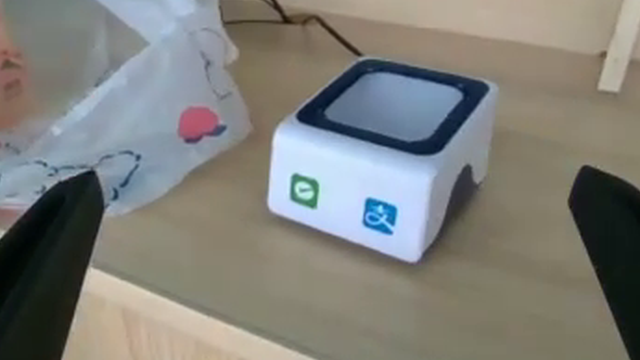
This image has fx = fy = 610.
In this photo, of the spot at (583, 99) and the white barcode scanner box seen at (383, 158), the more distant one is the spot at (583, 99).
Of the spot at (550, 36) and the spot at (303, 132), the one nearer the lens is the spot at (303, 132).
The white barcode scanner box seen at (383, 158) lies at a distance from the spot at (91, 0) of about 391 mm.
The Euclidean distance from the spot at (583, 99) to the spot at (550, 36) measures 144 mm.
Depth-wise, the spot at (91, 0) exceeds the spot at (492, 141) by 115 mm.
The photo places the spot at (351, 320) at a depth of 284 mm.
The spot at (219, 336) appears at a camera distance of 281 mm.
